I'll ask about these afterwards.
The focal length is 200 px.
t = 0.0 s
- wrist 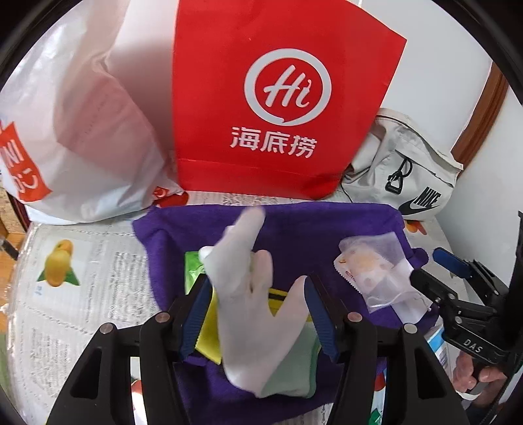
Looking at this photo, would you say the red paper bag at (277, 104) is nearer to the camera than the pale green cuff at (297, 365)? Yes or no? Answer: no
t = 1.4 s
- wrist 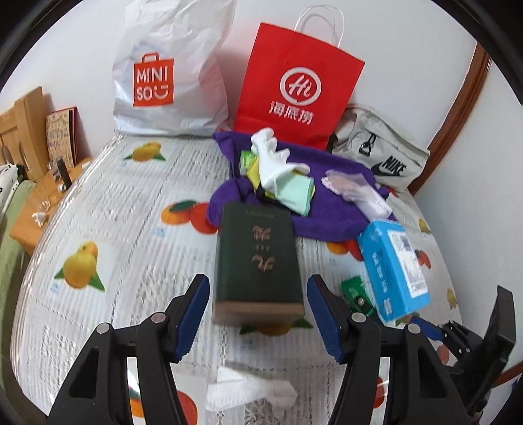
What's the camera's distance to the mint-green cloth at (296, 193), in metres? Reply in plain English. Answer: I'd estimate 0.286 meters.
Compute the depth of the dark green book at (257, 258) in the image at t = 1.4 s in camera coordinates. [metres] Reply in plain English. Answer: 0.180 meters.
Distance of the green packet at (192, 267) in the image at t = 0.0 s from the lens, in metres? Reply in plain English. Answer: 0.172 meters or so.
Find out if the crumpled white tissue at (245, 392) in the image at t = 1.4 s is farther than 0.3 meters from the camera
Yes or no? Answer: no
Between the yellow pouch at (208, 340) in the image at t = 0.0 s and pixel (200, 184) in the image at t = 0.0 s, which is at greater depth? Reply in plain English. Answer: That would be pixel (200, 184) in the image at t = 0.0 s.
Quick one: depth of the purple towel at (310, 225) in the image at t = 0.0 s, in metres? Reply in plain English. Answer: Approximately 0.253 meters.
